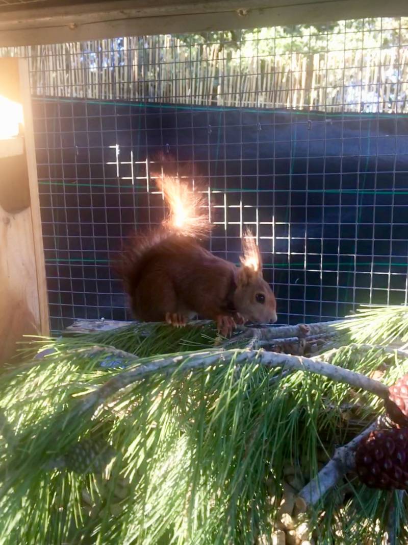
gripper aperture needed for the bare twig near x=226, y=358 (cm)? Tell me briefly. That'd be about 1.3 centimetres.
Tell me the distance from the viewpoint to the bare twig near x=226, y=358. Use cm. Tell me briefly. About 83.3 centimetres from the camera.
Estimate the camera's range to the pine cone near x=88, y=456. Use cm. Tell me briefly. It's about 76.4 centimetres away.
